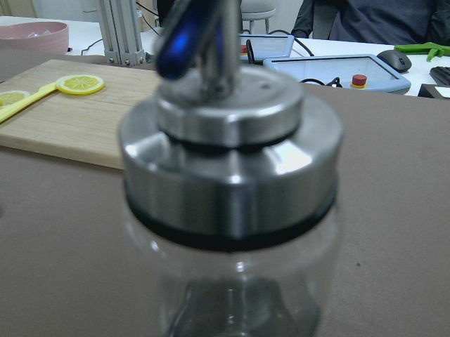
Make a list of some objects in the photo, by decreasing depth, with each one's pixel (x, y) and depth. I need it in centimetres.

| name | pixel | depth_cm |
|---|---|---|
| green plastic object | [432, 50] | 95.9 |
| pink bowl | [50, 37] | 87.1 |
| black computer mouse | [399, 60] | 85.1 |
| red emergency stop button | [358, 81] | 67.6 |
| yellow utensil | [79, 84] | 46.1 |
| lemon slice | [77, 84] | 46.0 |
| lemon slice | [8, 97] | 43.4 |
| wooden cutting board | [84, 128] | 37.4 |
| glass bottle | [231, 221] | 21.7 |

